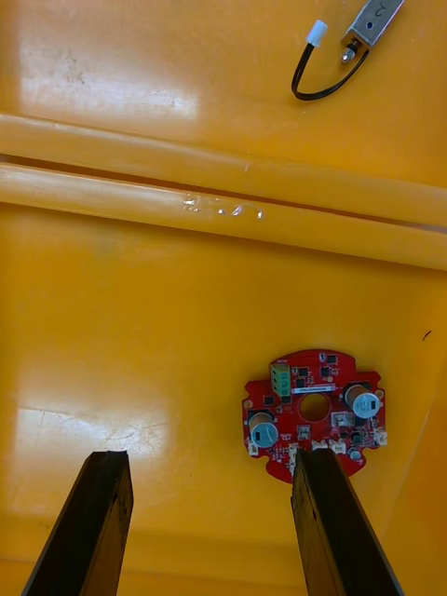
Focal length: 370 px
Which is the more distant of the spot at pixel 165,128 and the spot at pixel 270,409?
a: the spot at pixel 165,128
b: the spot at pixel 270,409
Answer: b
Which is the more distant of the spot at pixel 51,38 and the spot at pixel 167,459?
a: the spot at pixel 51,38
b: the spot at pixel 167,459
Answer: b
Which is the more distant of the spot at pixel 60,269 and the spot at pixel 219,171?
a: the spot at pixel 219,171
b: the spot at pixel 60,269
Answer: b
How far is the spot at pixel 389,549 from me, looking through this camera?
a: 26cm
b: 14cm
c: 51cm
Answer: a
